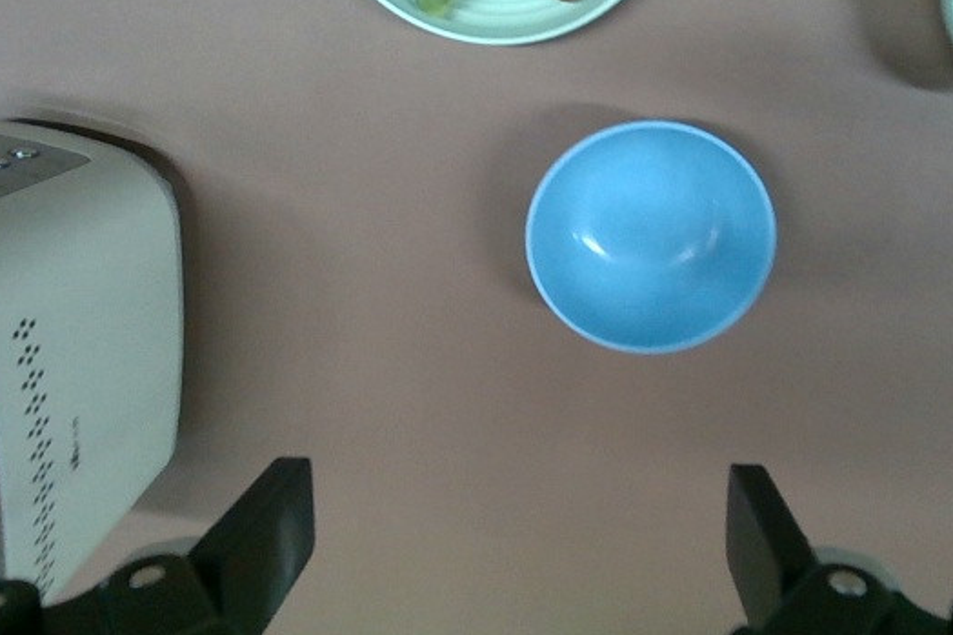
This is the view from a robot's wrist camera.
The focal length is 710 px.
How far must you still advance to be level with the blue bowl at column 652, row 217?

10.8 in

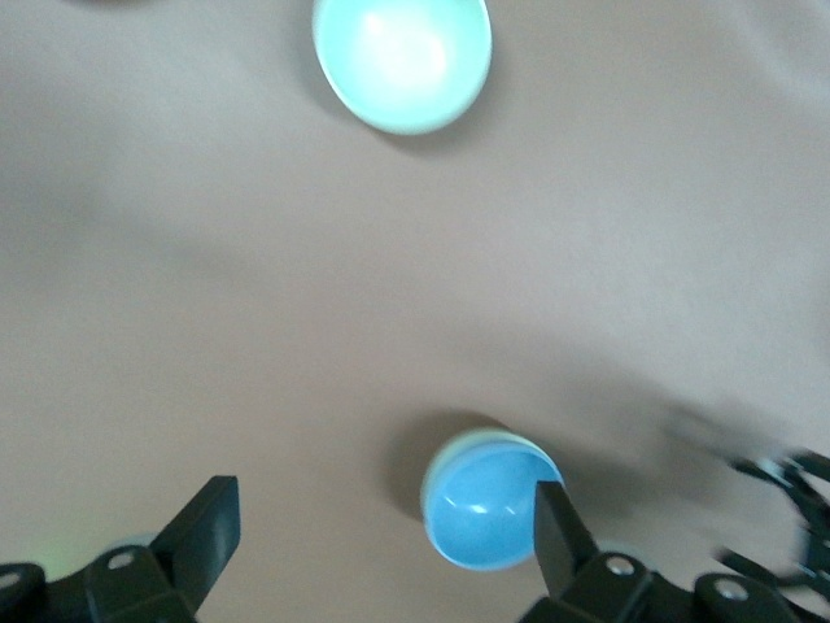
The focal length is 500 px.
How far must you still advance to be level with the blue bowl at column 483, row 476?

13.2 in

